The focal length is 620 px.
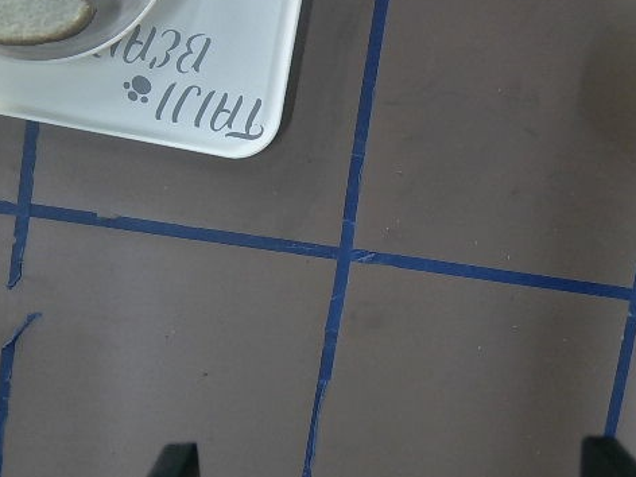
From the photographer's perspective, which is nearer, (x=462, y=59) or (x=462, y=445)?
(x=462, y=59)

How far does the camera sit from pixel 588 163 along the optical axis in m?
0.477

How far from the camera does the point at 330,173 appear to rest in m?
0.477

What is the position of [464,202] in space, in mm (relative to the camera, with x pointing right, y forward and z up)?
(114, 480, 28)

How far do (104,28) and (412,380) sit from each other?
1.174ft

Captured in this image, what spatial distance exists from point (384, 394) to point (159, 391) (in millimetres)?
177

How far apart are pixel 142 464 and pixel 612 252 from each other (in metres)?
0.408

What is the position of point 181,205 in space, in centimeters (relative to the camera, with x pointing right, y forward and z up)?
(-10.4, 47.9, 2.5)

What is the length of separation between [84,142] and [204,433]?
9.59 inches

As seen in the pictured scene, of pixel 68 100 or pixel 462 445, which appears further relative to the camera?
pixel 462 445

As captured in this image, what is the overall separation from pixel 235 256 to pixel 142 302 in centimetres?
7.9

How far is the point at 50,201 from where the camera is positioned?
477 mm

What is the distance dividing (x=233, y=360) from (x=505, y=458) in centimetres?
23.5

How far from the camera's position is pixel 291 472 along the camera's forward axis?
50.6 centimetres

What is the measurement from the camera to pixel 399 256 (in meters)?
0.485

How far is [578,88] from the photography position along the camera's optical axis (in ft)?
1.541

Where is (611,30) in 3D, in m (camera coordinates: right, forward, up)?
(0.225, 0.464, 0.160)

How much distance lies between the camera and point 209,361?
0.493 metres

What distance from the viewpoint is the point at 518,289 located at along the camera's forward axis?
489mm

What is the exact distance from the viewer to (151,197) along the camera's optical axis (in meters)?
0.478
